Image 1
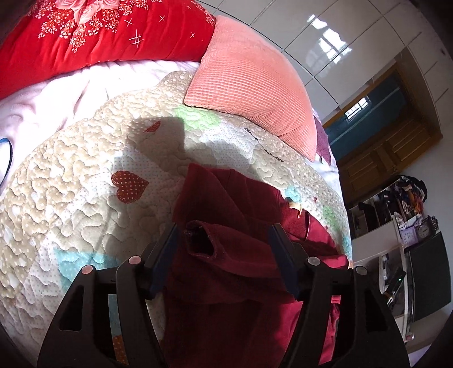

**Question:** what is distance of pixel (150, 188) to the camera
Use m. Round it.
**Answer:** 0.20

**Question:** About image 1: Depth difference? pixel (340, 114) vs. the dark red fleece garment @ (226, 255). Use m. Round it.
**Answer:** 1.90

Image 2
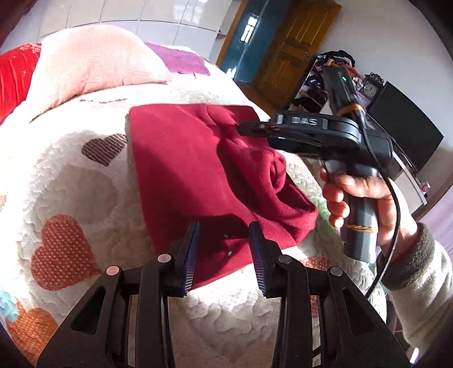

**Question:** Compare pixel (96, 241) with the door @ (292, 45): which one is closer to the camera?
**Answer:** pixel (96, 241)

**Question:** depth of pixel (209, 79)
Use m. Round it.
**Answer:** 0.53

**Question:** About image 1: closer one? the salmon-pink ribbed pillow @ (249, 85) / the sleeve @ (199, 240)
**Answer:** sleeve

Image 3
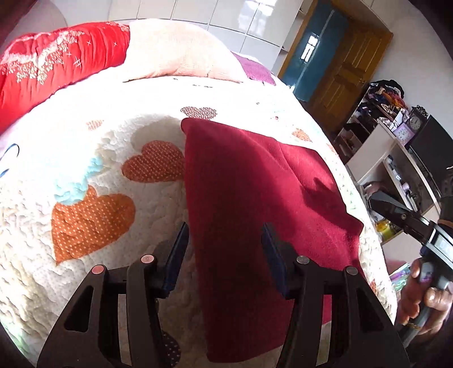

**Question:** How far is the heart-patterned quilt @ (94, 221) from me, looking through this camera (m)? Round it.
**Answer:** 0.15

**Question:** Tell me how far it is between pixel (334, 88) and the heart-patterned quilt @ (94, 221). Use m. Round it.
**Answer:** 3.20

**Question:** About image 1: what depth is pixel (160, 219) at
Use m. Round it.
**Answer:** 0.19

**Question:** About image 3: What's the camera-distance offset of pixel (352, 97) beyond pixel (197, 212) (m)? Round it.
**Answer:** 1.60

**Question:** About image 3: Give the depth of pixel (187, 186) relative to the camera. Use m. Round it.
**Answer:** 0.16

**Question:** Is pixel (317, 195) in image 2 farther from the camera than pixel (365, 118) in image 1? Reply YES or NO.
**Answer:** NO

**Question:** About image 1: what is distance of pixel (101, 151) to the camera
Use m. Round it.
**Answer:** 0.18

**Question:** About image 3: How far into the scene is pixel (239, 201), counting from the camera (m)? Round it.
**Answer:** 0.15

